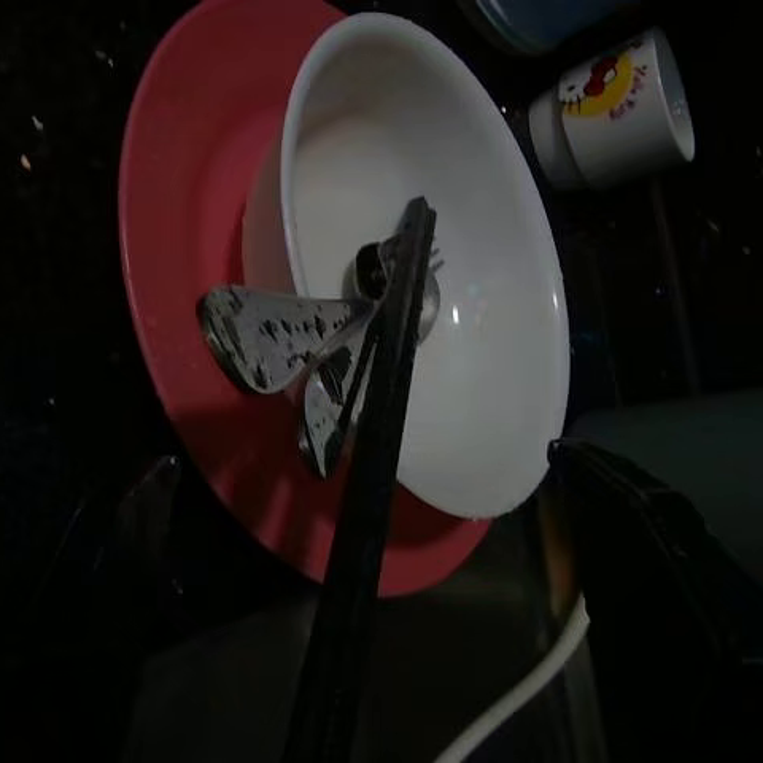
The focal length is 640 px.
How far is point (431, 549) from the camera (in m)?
0.238
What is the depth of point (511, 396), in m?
0.242
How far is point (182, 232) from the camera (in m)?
0.193
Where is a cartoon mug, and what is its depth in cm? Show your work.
Location: (612, 110)
Edge pixels: (591, 60), (627, 180)
Apparent size = √((627 - 591)² + (180 - 60)²) = 125 px
Physical size ≈ 8.0 cm
Distance = focal length × physical size / apparent size = 640 × 8.0 / 125 = 41.0 cm
